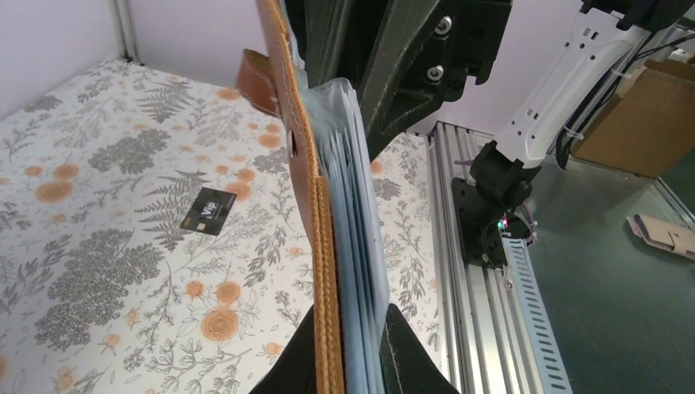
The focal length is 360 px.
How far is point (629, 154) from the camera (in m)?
0.832
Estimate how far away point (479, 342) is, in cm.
45.2
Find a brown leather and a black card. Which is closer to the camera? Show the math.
Brown leather: pixel (320, 219), depth ~ 6.2 cm
Black card: pixel (208, 213), depth ~ 50.8 cm
Depths: 6.2 < 50.8
Answer: brown leather
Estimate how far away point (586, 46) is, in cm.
40.3
